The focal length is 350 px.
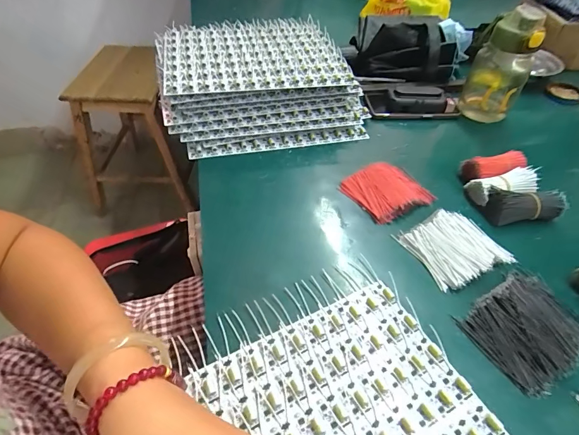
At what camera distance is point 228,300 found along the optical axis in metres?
0.366

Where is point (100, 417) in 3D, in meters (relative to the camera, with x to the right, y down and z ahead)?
(-0.097, 0.103, 0.182)

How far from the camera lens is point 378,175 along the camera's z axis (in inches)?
19.40

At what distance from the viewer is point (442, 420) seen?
1.002ft

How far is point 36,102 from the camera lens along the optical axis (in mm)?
1486

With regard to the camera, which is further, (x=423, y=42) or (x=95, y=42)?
(x=95, y=42)

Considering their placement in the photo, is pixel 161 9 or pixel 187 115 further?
pixel 161 9

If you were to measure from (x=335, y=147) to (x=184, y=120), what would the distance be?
0.235 metres

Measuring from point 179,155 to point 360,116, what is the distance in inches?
30.62

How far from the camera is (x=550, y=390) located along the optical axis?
325 millimetres

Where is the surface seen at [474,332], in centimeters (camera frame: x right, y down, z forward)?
(19.0, 11.9, 36.3)

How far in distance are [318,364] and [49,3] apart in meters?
1.559

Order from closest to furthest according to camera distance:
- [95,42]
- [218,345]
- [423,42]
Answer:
[218,345]
[423,42]
[95,42]

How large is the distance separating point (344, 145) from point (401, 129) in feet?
0.390

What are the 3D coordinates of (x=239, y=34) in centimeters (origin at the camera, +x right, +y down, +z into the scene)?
(-9.2, -34.0, 65.7)

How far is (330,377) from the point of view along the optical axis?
323mm

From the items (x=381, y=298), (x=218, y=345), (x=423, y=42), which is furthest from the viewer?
(x=423, y=42)

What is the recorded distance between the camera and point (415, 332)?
35.7 centimetres

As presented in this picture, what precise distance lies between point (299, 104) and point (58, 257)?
0.404 metres

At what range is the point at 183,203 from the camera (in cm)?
137.4

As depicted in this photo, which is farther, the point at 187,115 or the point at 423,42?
the point at 423,42

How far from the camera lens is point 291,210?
47.2 cm
